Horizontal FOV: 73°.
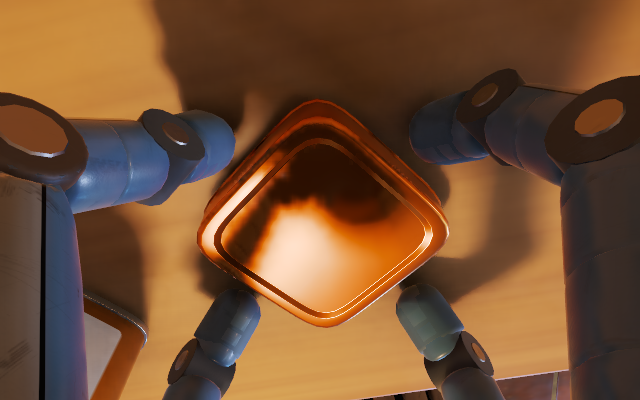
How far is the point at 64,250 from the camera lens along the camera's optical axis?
0.227 feet

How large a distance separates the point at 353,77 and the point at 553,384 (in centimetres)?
185.2

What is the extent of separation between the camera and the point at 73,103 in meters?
0.153

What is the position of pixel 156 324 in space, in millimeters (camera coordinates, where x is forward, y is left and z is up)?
(210, 79, -60)

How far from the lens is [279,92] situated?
0.499ft

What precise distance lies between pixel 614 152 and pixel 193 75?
0.125m

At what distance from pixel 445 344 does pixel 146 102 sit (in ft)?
0.478

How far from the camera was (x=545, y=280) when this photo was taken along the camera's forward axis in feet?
0.648

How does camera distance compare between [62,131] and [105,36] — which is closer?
[62,131]

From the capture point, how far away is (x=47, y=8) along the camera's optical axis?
138 millimetres

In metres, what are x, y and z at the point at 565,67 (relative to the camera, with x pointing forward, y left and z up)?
(0.149, -0.085, 0.046)

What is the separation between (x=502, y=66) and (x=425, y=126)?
0.038m

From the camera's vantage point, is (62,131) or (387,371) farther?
(387,371)

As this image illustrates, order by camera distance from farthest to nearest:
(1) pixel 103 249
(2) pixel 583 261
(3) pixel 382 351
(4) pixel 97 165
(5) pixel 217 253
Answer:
(3) pixel 382 351 > (1) pixel 103 249 > (5) pixel 217 253 > (4) pixel 97 165 > (2) pixel 583 261

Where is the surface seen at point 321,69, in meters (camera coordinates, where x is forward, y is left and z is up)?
(0.148, -0.001, 0.045)

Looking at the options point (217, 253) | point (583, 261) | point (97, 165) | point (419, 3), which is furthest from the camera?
point (217, 253)

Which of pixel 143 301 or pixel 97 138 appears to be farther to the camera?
pixel 143 301

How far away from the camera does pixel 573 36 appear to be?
0.471 ft

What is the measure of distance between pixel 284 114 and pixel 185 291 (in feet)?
0.321

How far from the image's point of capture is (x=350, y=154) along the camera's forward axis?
145 mm

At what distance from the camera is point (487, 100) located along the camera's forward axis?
116 mm

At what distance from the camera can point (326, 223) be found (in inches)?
6.29

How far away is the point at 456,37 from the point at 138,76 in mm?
109
